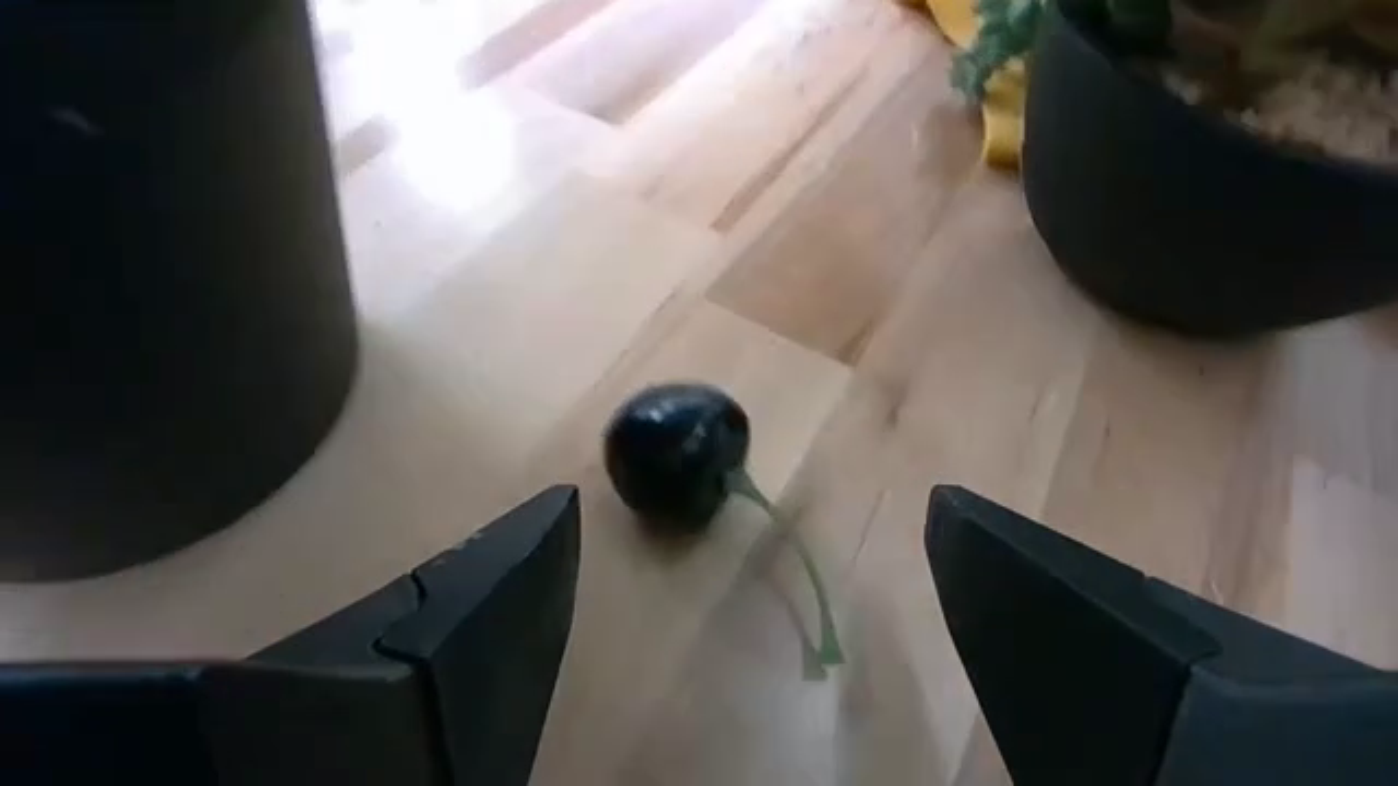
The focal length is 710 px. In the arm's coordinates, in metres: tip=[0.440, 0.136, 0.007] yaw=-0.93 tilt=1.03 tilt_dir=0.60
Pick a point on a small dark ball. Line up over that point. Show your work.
Small dark ball: at (678, 433)
Where the gripper would land: (755, 570)
Gap right in the picture ≈ -0.015 m
Gap up in the picture ≈ 0.015 m
Picture right, in the arm's axes = (cos(yaw), sin(yaw)) = (cos(-0.93), sin(-0.93)) = (0.598, -0.802)
Picture up, in the arm's axes = (-sin(yaw), cos(yaw)) = (0.802, 0.598)
Move = gap right · picture right + gap up · picture up = -0.015 · (0.598, -0.802) + 0.015 · (0.802, 0.598) = (0.003, 0.021) m
Target = tip + move = (0.440, 0.136) + (0.003, 0.021) = (0.443, 0.157) m
Distance to move = √(0.003² + 0.021²) = 0.021 m
Already lined up (within 0.02 m)? 0.021 ≥ 0.02, so no
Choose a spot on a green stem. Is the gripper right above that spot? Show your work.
Green stem: at (739, 481)
Where the gripper would land: (755, 570)
Gap right in the picture ≈ -0.004 m
Gap up in the picture ≈ 0.015 m
Picture right, in the arm's axes = (cos(yaw), sin(yaw)) = (cos(-0.93), sin(-0.93)) = (0.598, -0.802)
Picture up, in the arm's axes = (-sin(yaw), cos(yaw)) = (0.802, 0.598)
Move = gap right · picture right + gap up · picture up = -0.004 · (0.598, -0.802) + 0.015 · (0.802, 0.598) = (0.010, 0.012) m
Target = tip + move = (0.440, 0.136) + (0.010, 0.012) = (0.450, 0.148) m
Distance to move = √(0.010² + 0.012²) = 0.016 m
Lined up (within 0.02 m)? 0.016 < 0.02, so yes
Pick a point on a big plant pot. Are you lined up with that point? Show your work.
Big plant pot: at (1226, 232)
Where the gripper would land: (755, 570)
Gap right in the picture ≈ 0.088 m
Gap up in the picture ≈ 0.054 m
Picture right, in the arm's axes = (cos(yaw), sin(yaw)) = (cos(-0.93), sin(-0.93)) = (0.598, -0.802)
Picture up, in the arm's axes = (-sin(yaw), cos(yaw)) = (0.802, 0.598)
Move = gap right · picture right + gap up · picture up = 0.088 · (0.598, -0.802) + 0.054 · (0.802, 0.598) = (0.096, -0.038) m
Target = tip + move = (0.440, 0.136) + (0.096, -0.038) = (0.536, 0.098) m
Distance to move = √(0.096² + (-0.038)²) = 0.103 m
Lined up (within 0.02 m)? 0.103 ≥ 0.02, so no
